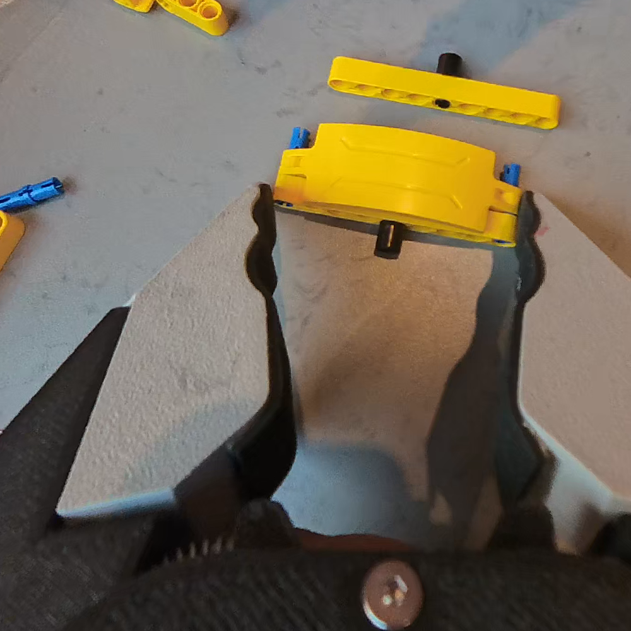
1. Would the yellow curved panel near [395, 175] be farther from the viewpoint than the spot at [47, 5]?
no
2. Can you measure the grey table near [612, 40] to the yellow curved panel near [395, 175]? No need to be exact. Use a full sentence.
The distance from the grey table near [612, 40] to the yellow curved panel near [395, 175] is 9 cm.
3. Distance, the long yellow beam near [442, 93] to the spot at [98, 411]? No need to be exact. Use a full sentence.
Measured in 3D, the distance from the long yellow beam near [442, 93] to the spot at [98, 411] is 12 cm.
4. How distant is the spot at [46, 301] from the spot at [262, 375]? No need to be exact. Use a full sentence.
The estimated distance from the spot at [46, 301] to the spot at [262, 375] is 10 cm.
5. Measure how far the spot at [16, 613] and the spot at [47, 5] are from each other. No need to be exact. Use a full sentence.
The direct distance between the spot at [16, 613] and the spot at [47, 5] works out to 18 cm.
